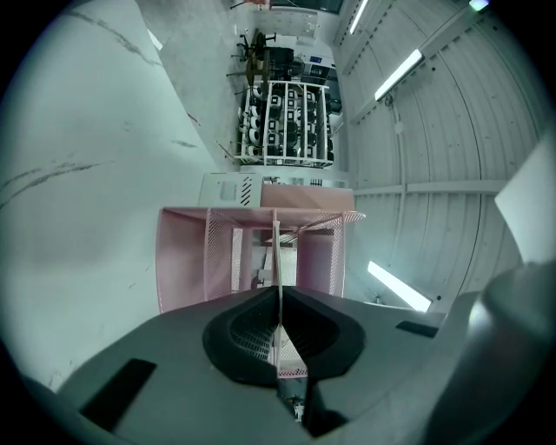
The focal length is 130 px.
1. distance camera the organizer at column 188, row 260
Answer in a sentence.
From the viewpoint of this photo, the organizer at column 188, row 260 is 0.20 m away.
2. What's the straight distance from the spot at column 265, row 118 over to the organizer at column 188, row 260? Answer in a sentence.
Going straight from the spot at column 265, row 118 to the organizer at column 188, row 260 covers 3.10 m.
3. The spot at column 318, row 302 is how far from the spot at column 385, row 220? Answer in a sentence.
The estimated distance from the spot at column 318, row 302 to the spot at column 385, row 220 is 2.75 m.
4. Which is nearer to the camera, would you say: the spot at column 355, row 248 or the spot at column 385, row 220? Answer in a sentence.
The nearer to the camera, of the spot at column 355, row 248 and the spot at column 385, row 220, is the spot at column 385, row 220.
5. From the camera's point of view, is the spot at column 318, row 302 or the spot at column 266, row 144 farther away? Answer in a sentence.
Comparing how far the spot at column 266, row 144 and the spot at column 318, row 302 are from the camera, the farther is the spot at column 266, row 144.
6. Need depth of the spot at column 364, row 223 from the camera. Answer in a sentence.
The estimated depth of the spot at column 364, row 223 from the camera is 2.66 m.
